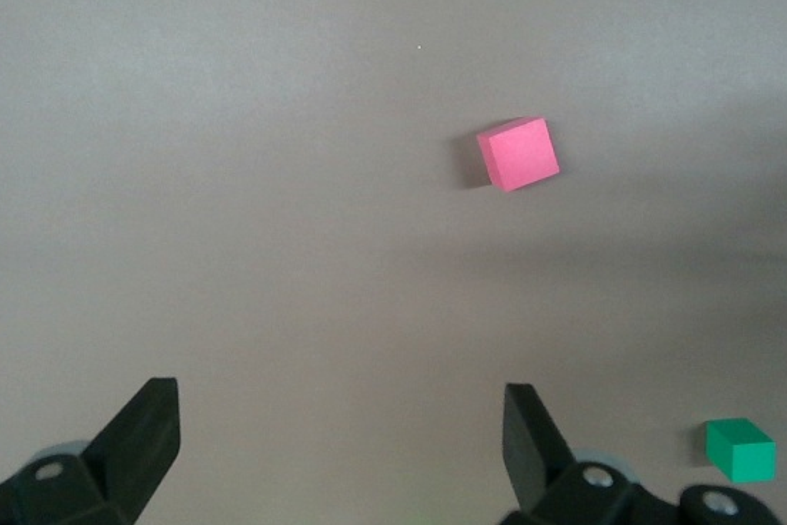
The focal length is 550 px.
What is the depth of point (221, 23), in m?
0.587
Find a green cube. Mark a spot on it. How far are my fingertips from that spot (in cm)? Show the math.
Where the fingertips would meet: at (341, 414), depth ~ 16.4 cm
Green cube: at (740, 450), depth ~ 62.9 cm
Ahead = object depth - fingertip depth = 62.9 - 16.4 = 46.5 cm
Right of the fingertips ~ 42.8 cm
Down from the fingertips ~ 21.8 cm
Distance = sqrt(ahead**2 + right**2 + down**2) = sqrt(46.5**2 + 42.8**2 + 21.8**2) = 66.9 cm
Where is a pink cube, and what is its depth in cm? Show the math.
Location: (519, 156)
Opposite edges: (486, 164), (551, 142)
Size in the image = sqrt((551 - 486)**2 + (164 - 142)**2) = 69 px
Actual size ~ 6.8 cm
Distance = focal length * actual size / size in the image = 550 * 6.8 / 69 = 54.2 cm
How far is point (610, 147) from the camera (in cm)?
61.8
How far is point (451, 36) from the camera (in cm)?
59.4
